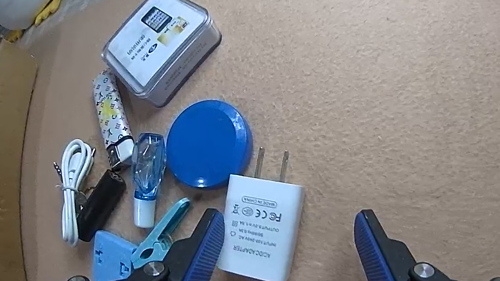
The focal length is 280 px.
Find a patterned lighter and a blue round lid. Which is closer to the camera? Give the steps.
Patterned lighter: pixel (109, 107), depth ≈ 16.9 cm
Blue round lid: pixel (209, 138), depth ≈ 14.6 cm
Depths: 14.6 < 16.9
Closer: blue round lid
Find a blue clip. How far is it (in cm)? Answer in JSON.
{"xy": [151, 250], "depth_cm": 13.9}
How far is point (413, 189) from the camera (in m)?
0.137
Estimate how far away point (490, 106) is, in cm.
14.0
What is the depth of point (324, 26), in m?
0.169
